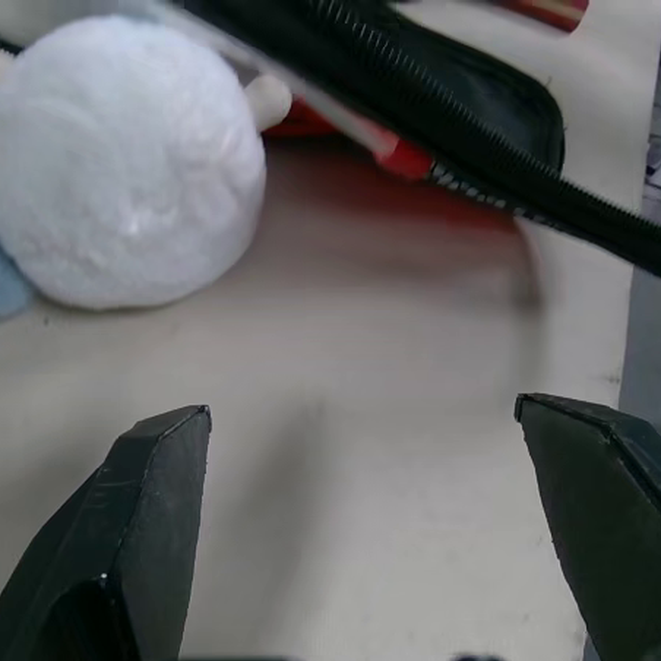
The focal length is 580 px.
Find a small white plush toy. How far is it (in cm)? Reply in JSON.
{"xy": [116, 163], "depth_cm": 13.8}
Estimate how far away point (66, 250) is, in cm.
14.5
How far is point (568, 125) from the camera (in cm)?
29.8
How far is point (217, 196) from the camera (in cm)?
15.6
